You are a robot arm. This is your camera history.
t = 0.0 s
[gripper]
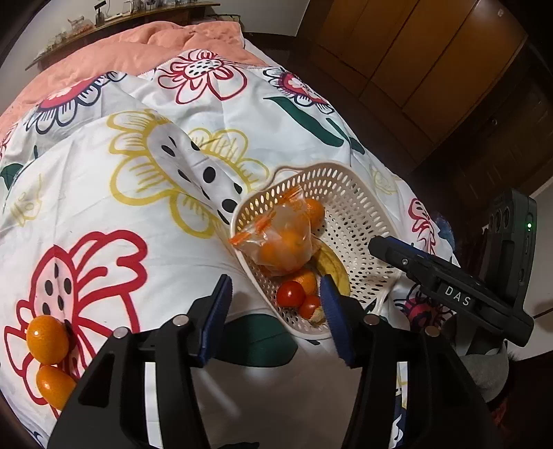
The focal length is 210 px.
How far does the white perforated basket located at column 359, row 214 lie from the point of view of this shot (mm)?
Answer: The depth is 257 mm.
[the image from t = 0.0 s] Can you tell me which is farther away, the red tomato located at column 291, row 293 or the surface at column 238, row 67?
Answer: My answer is the surface at column 238, row 67.
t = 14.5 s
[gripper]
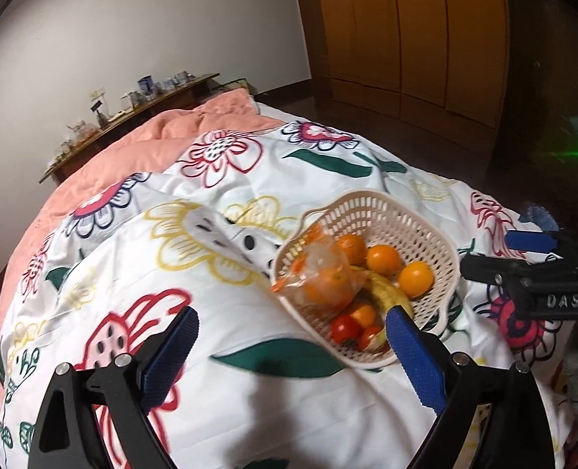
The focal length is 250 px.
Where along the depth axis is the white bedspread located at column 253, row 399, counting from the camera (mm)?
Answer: 117 mm.
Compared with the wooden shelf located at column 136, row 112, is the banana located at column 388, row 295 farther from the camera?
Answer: No.
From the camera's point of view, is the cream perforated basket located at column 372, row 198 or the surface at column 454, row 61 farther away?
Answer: The surface at column 454, row 61.
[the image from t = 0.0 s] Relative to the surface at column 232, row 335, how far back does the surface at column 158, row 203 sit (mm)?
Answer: By about 29 mm.
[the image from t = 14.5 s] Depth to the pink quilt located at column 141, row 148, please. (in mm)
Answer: Its depth is about 631 mm.
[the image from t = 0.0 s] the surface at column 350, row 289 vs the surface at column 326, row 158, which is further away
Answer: The surface at column 326, row 158 lies farther out.
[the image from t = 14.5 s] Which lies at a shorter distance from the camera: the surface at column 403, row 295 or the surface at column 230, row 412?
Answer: The surface at column 230, row 412 is closer.
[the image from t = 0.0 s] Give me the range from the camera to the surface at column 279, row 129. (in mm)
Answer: It's roughly 312 mm from the lens.
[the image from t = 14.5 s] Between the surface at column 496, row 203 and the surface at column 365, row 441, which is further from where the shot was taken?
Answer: The surface at column 496, row 203 is further.
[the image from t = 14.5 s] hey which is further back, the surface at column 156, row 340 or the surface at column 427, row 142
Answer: The surface at column 427, row 142 is farther.
